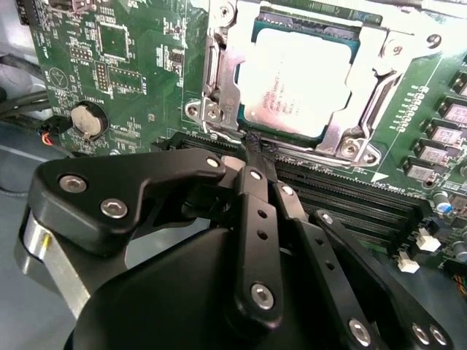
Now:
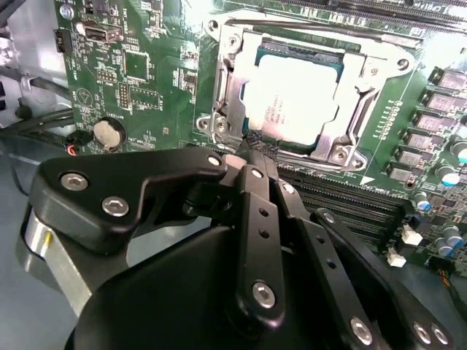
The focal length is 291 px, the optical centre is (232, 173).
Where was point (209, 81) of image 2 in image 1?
[198, 60]
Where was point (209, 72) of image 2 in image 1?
[198, 50]
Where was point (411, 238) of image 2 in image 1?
[427, 243]
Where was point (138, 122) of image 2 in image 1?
[120, 108]
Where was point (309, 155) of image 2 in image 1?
[313, 148]
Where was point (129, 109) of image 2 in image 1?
[109, 92]
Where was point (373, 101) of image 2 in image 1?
[394, 87]
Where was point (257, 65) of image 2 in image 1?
[254, 42]
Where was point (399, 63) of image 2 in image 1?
[429, 40]
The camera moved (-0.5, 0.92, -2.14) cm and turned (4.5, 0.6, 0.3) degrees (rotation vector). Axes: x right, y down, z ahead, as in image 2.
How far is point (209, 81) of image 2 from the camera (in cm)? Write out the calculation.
Same point in image 1: (198, 60)
Lens distortion: small
With the camera's turn undone = (198, 60) rotated by (-4.5, -0.6, -0.3) degrees = (195, 86)
Disparity in x = 195 - 209 = -14 px
Pixels from centre = 195 - 232 = -37 px
Depth = (focal length × move right - pixels from centre × move ahead) / disparity = (291 × (-0.5) - (-37) × (-2.14)) / (-14) = (-145.5 - 79.18) / (-14) = -224.68 / (-14) = 16.0 cm
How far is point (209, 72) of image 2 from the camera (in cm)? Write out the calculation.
Same point in image 1: (198, 50)
Lens distortion: small
With the camera's turn undone = (198, 50) rotated by (-4.5, -0.6, -0.3) degrees = (195, 76)
Disparity in x = 195 - 209 = -14 px
Pixels from centre = 195 - 232 = -37 px
Depth = (focal length × move right - pixels from centre × move ahead) / disparity = (291 × (-0.5) - (-37) × (-2.14)) / (-14) = (-145.5 - 79.18) / (-14) = -224.68 / (-14) = 16.0 cm
